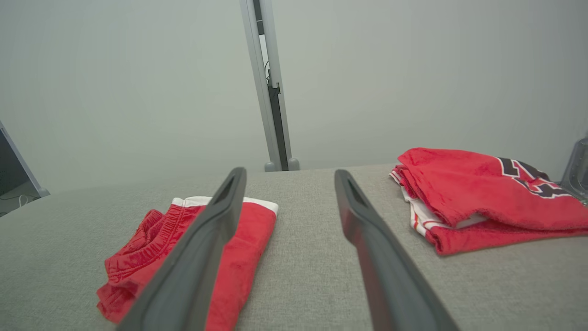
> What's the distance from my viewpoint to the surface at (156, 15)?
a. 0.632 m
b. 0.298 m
a. 0.632 m
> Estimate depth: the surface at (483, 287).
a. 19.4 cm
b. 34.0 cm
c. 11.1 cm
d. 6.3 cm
a. 19.4 cm
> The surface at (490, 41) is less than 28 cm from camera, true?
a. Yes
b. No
b. No
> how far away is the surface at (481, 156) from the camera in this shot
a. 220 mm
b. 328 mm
b. 328 mm
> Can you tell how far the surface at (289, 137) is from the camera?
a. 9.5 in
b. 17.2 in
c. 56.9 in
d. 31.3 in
d. 31.3 in
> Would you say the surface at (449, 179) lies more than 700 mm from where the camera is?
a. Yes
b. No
b. No
